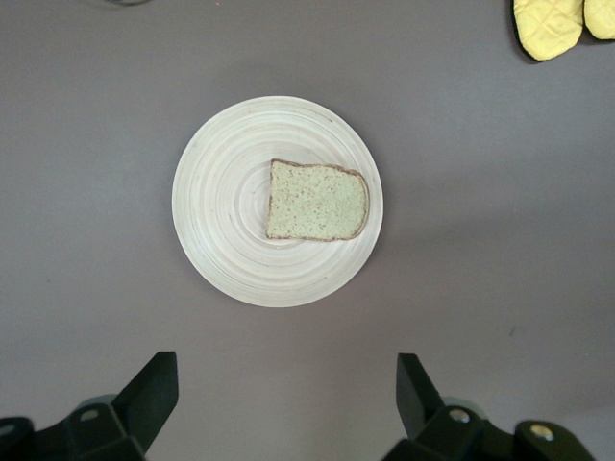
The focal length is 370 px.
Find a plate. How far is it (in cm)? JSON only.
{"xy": [221, 184], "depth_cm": 54.7}
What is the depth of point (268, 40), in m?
0.543
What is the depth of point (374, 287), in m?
0.602
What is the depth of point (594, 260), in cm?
60.7
